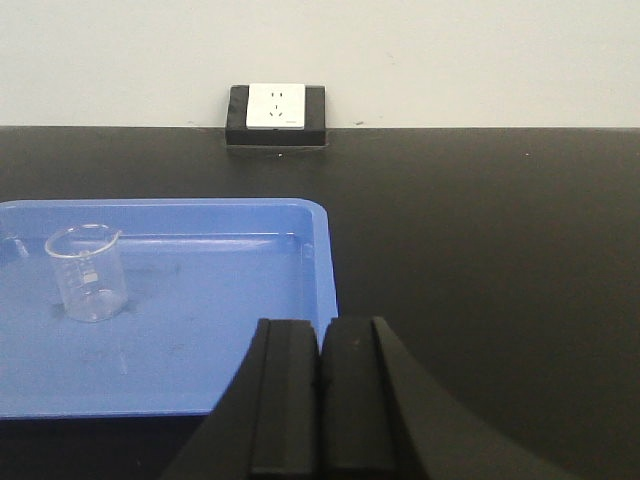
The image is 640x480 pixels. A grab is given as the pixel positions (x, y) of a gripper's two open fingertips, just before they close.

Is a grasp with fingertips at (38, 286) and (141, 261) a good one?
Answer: Yes

